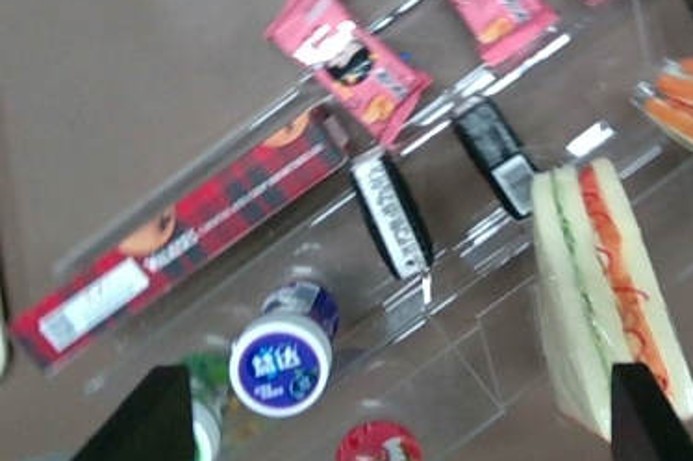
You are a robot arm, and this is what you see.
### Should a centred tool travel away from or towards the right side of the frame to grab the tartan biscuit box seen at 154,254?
away from

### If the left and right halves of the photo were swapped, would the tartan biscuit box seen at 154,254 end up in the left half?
no

